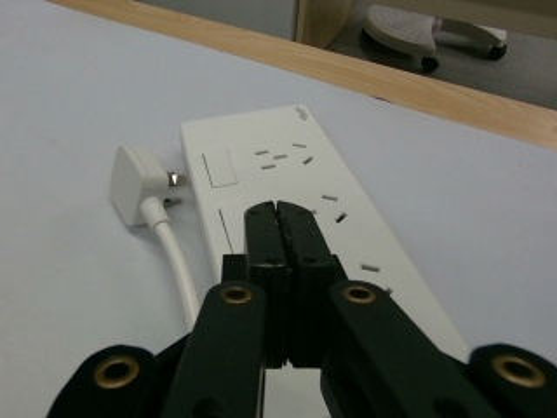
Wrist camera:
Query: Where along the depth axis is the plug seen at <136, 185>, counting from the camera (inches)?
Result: 7.3 inches.
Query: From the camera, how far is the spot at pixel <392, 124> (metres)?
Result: 0.284 metres.
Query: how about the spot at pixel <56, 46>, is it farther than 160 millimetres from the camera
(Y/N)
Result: Y.
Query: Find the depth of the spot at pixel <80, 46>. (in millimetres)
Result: 347 millimetres.
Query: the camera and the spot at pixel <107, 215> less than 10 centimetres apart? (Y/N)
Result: N.
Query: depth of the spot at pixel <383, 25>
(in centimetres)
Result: 161.0 centimetres.
